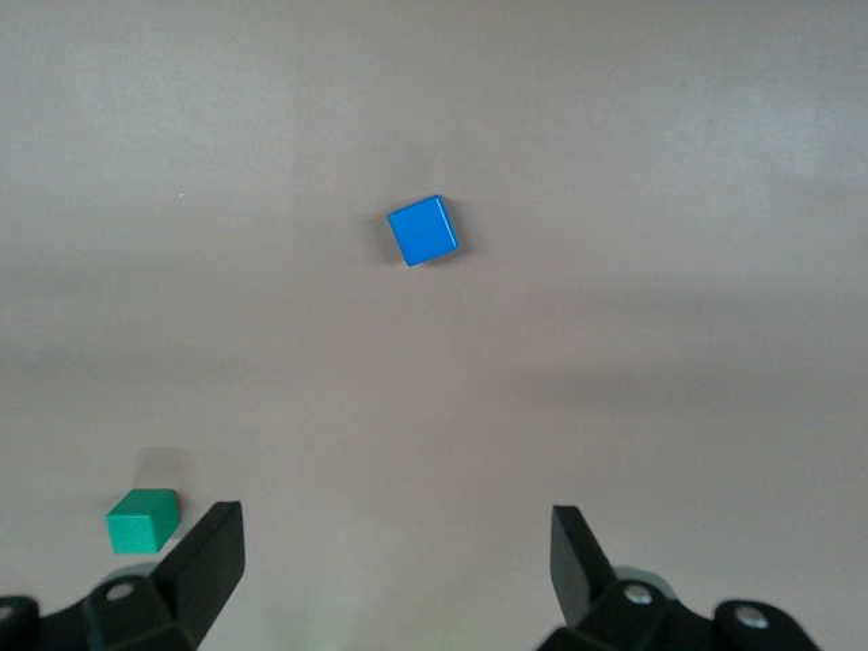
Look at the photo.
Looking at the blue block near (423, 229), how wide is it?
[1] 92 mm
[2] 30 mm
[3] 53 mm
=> 3
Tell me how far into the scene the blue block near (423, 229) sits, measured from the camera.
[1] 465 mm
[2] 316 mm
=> 1
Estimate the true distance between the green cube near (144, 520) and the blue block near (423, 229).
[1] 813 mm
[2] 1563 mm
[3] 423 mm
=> 3
